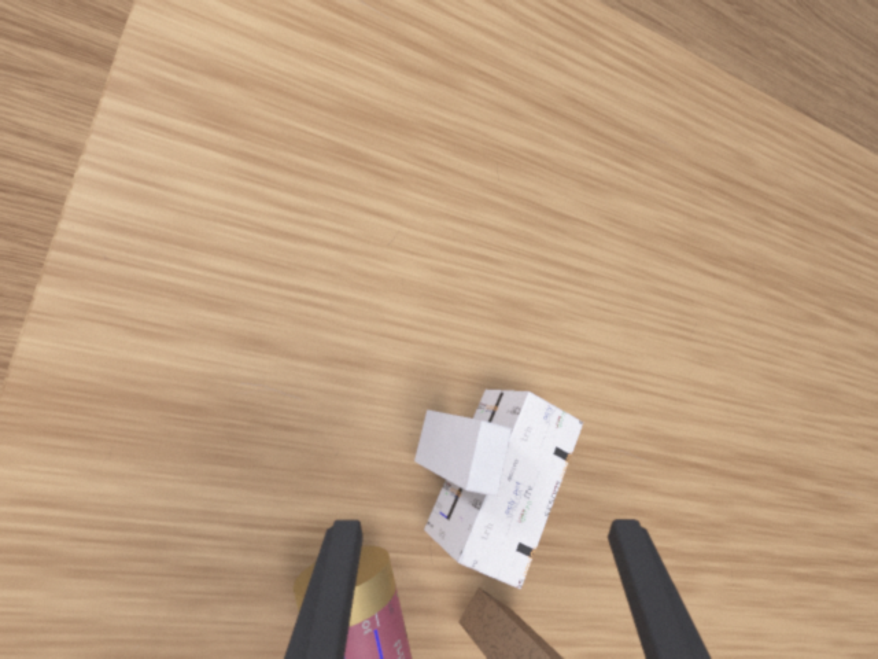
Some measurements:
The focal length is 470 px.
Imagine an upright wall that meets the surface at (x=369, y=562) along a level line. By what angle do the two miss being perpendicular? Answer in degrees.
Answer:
90 degrees
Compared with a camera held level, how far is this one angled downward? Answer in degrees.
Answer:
69 degrees
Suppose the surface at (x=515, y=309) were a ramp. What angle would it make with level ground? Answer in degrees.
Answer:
0 degrees
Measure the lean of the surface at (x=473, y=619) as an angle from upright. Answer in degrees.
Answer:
0 degrees
